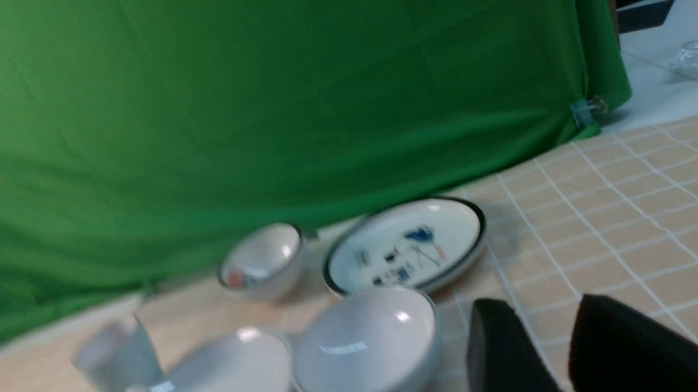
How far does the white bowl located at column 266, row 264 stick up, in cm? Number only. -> 6.3
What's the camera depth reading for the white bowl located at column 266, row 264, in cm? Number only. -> 62.2
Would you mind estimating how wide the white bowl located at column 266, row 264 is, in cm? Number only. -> 10.5
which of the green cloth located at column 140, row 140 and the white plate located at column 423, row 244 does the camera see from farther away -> green cloth
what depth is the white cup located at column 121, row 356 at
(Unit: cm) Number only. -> 48.7
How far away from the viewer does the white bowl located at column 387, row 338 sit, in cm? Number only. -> 44.1
